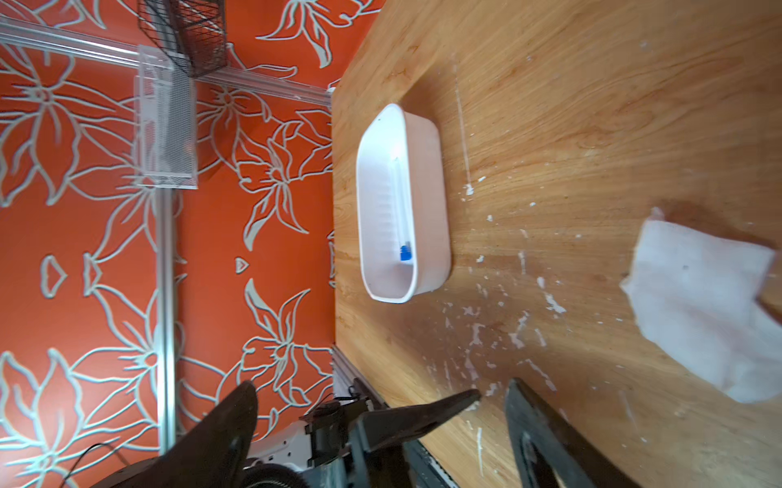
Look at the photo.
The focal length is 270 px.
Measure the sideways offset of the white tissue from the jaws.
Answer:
My estimate is 18.3cm to the right.
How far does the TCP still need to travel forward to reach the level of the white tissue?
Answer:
About 7.2cm along the axis.
